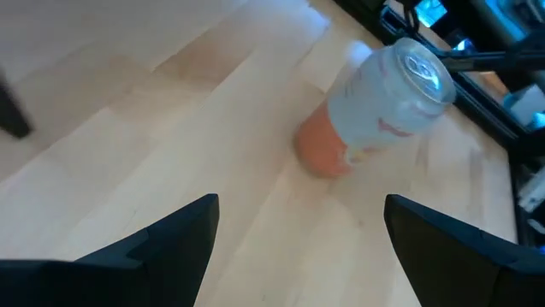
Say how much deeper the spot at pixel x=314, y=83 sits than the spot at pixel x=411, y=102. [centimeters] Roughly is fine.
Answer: 14 cm behind.
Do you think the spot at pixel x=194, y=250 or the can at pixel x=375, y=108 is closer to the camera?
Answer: The nearer one is the spot at pixel x=194, y=250.
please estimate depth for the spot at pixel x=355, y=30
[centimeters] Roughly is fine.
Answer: It's about 41 cm away.
